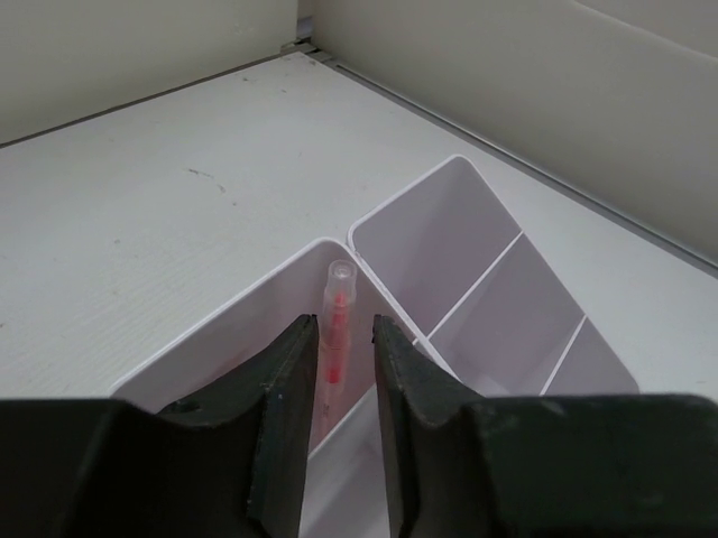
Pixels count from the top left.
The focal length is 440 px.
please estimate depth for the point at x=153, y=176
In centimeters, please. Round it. The camera is 37 cm from the point at x=153, y=176.
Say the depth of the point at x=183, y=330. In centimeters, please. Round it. Looks like 28 cm.
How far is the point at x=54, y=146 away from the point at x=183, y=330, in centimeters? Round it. It's about 23 cm.
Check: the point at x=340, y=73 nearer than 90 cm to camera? Yes
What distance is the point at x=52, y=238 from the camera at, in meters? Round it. Close to 0.31 m.
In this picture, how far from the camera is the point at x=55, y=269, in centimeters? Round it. 29 cm or so.
